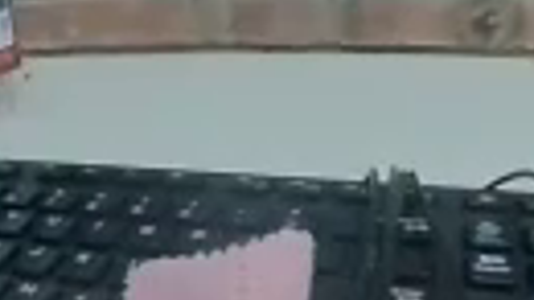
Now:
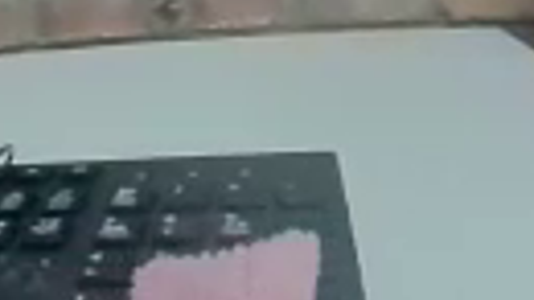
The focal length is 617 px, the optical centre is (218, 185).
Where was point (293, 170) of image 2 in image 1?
out of view
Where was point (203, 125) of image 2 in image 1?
out of view
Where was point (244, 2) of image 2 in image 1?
out of view
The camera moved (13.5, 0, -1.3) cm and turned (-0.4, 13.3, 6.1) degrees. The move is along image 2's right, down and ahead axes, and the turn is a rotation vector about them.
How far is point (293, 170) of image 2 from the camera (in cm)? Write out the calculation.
Same point in image 1: out of view, so can't triangulate
Depth ≈ 22.1 cm
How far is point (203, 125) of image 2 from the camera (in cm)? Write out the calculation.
Same point in image 1: out of view, so can't triangulate
Depth ≈ 34.6 cm
